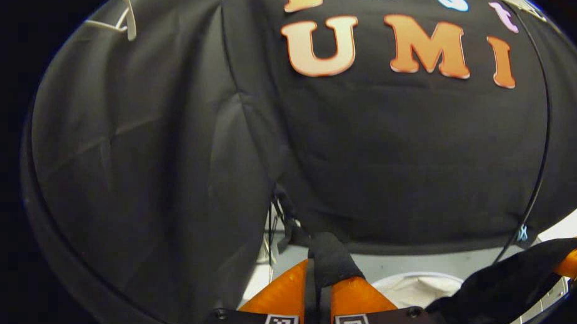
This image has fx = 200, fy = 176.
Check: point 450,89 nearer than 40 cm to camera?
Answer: No.
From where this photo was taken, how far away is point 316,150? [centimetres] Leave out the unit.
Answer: 85.4
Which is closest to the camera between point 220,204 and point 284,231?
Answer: point 220,204
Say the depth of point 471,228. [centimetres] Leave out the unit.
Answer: 65.0
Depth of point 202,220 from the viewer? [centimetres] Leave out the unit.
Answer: 67.6
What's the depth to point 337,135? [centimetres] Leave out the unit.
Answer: 78.4
